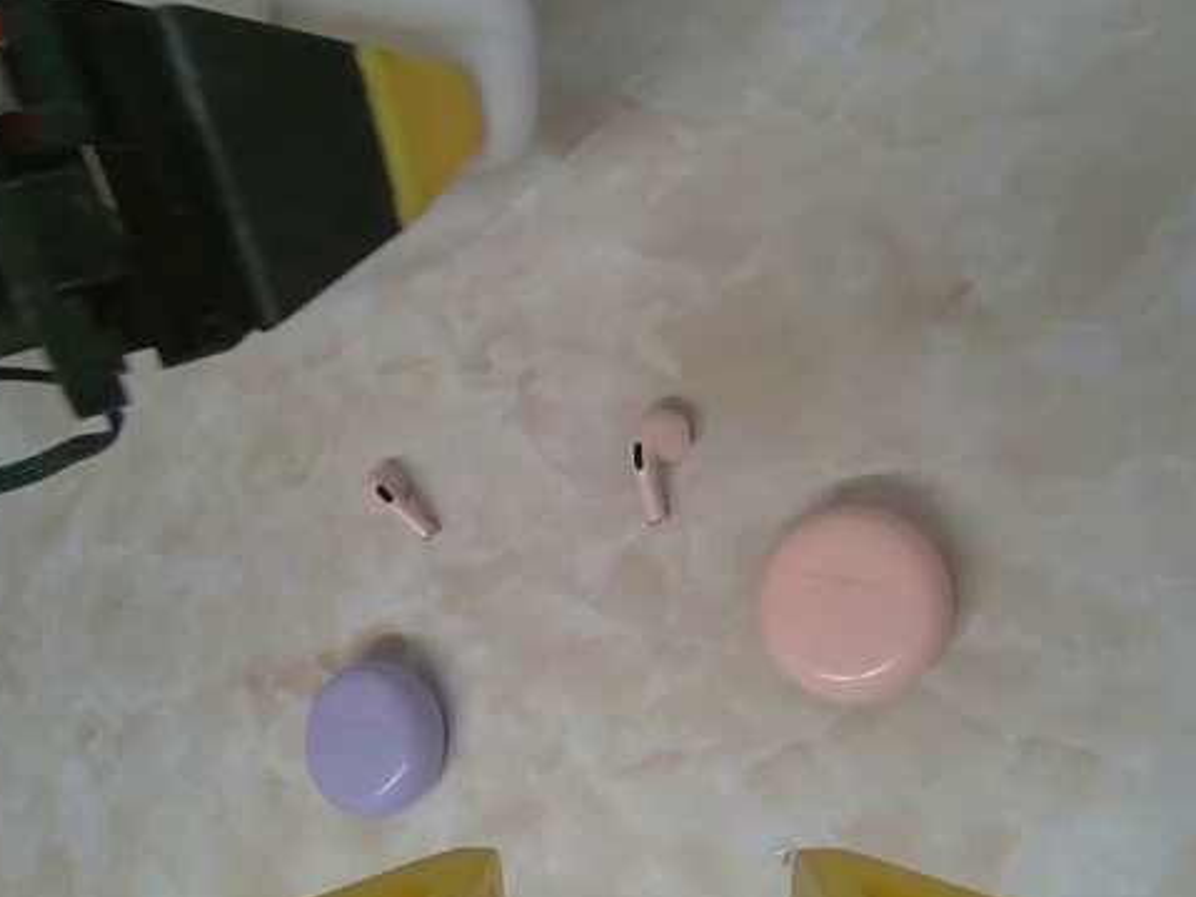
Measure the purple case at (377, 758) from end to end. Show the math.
Actual size: about 4.8 cm
Edges: (377, 660), (377, 818)
Size in the image = 818 - 660 = 158 px
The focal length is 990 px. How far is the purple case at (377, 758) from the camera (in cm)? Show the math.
Distance from the camera = focal length * actual size / size in the image = 990 * 4.8 / 158 = 30.1 cm
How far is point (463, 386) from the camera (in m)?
0.333
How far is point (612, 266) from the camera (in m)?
0.313
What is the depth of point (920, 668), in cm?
23.7
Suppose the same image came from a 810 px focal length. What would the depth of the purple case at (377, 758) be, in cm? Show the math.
Distance from the camera = focal length * actual size / size in the image = 810 * 4.8 / 158 = 24.6 cm
